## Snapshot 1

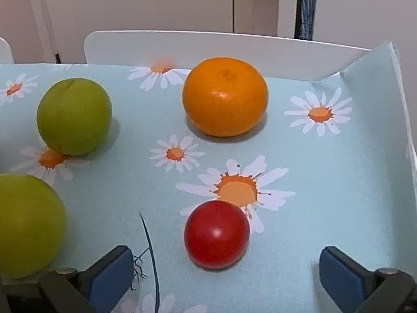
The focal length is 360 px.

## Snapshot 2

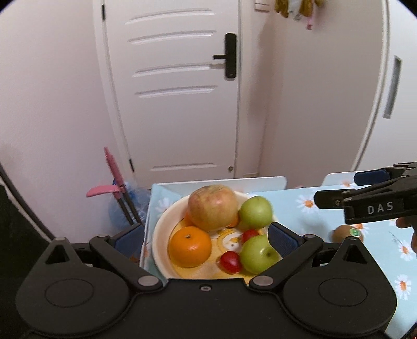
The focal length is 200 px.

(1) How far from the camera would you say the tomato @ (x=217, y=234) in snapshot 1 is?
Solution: 16.4 centimeters
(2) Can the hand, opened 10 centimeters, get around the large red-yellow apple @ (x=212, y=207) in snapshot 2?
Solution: Yes
